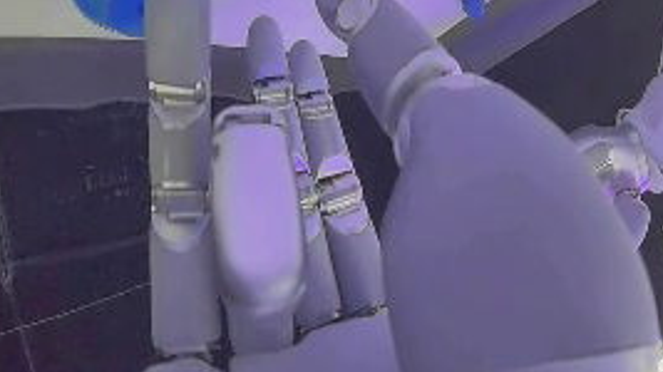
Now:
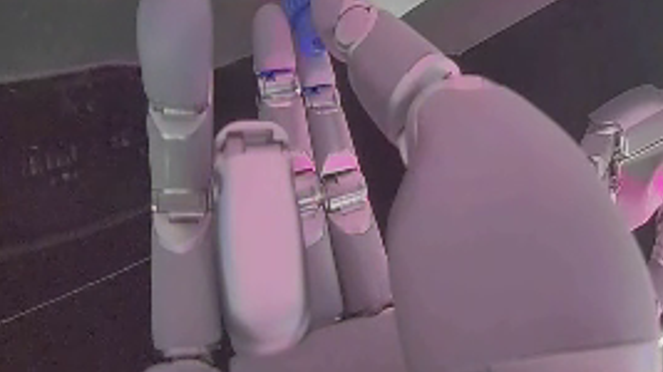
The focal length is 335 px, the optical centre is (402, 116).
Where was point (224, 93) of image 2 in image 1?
hidden
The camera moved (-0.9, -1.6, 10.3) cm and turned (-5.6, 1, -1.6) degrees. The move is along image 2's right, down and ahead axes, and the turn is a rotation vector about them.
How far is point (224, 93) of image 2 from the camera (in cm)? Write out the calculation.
In image 1: hidden, so can't triangulate
Depth ~ 68.6 cm
